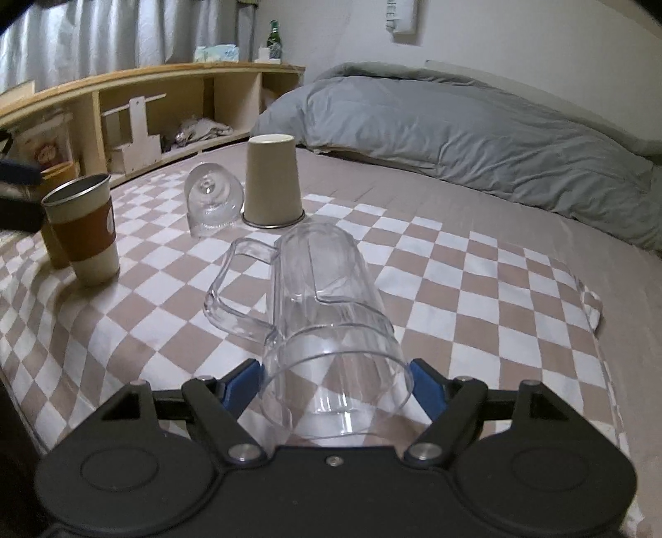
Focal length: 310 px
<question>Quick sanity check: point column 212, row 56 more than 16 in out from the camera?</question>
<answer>yes</answer>
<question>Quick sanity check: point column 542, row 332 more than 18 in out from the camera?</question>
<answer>no</answer>
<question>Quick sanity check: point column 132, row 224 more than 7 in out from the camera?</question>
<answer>yes</answer>
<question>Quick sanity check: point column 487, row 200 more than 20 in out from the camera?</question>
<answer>yes</answer>
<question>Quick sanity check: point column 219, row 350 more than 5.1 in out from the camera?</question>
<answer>yes</answer>
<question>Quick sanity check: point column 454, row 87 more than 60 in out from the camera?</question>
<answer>no</answer>
